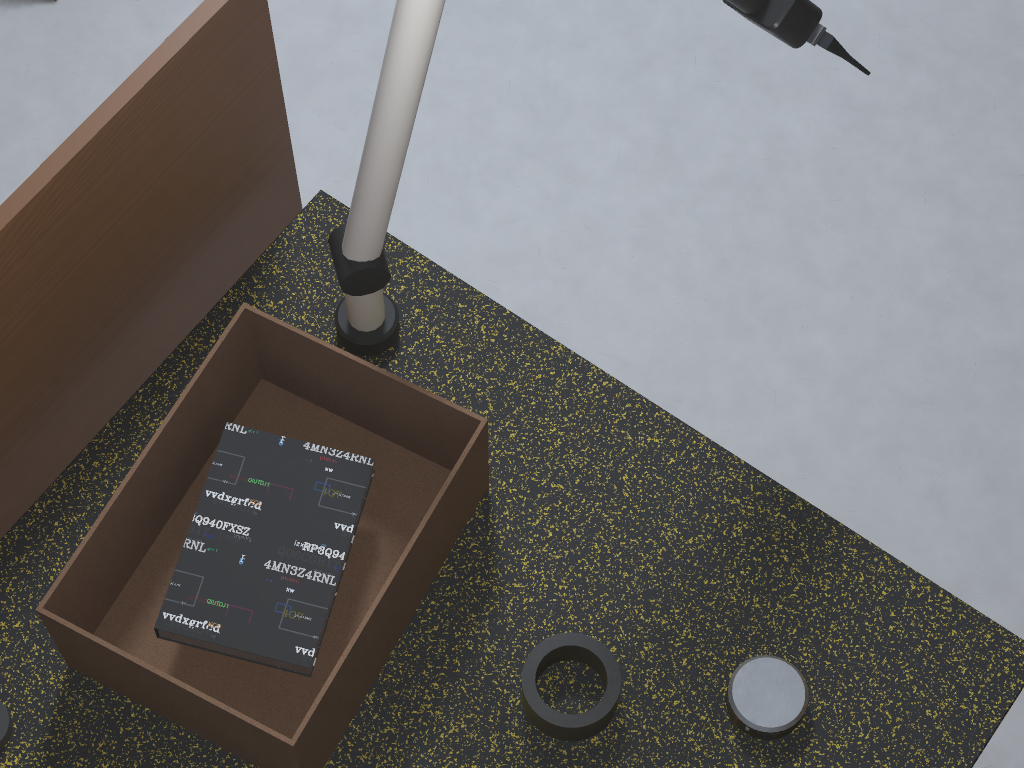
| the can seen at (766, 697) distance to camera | 2.13 meters |
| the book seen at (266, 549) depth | 2.13 meters |
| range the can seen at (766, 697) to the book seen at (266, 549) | 0.55 meters |
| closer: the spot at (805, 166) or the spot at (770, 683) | the spot at (770, 683) |
